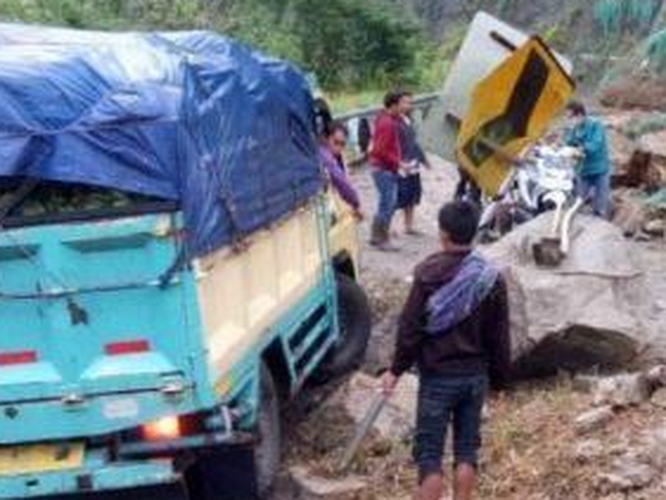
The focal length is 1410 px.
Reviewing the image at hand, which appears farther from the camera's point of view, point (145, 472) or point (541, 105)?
point (541, 105)

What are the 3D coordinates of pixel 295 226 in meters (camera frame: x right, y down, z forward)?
(-0.21, -0.14, 8.07)

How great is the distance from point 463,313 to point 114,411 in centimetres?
154

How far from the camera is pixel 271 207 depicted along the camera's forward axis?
7.36m

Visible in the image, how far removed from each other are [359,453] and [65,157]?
7.65ft

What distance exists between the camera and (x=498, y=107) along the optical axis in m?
13.1

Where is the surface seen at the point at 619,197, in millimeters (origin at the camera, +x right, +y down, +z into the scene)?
(2980, -539, 14489)

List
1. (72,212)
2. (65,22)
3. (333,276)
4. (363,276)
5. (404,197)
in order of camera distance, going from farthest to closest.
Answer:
(65,22), (404,197), (363,276), (333,276), (72,212)

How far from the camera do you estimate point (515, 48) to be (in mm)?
13391

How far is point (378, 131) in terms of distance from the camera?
14593 mm

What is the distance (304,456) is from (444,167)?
13.7 metres

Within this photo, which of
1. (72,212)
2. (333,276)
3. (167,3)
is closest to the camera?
(72,212)

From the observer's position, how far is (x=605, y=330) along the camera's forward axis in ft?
26.1

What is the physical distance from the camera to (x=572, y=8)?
29.1m

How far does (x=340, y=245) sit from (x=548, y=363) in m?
1.98

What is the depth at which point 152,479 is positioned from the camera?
608cm

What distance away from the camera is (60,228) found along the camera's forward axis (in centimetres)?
602

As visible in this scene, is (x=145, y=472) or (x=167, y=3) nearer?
(x=145, y=472)

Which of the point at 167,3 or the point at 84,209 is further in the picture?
the point at 167,3

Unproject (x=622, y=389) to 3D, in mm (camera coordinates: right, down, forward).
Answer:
(1488, 722, 7209)

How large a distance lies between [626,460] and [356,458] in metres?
1.58

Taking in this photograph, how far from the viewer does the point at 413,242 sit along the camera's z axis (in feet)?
48.4

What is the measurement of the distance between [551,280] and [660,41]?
369 inches
